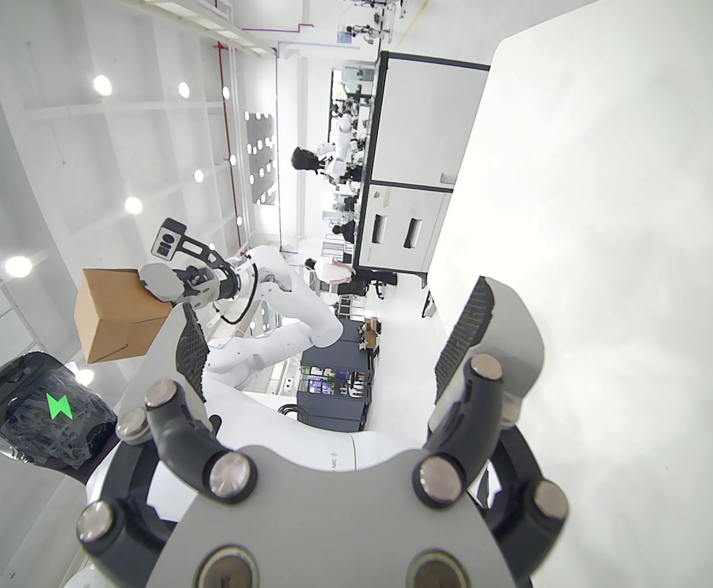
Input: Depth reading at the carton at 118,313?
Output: 0.28 metres
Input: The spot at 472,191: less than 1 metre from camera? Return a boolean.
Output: True
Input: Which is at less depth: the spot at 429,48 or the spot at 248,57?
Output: The spot at 429,48
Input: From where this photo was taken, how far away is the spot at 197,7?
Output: 3.28 metres
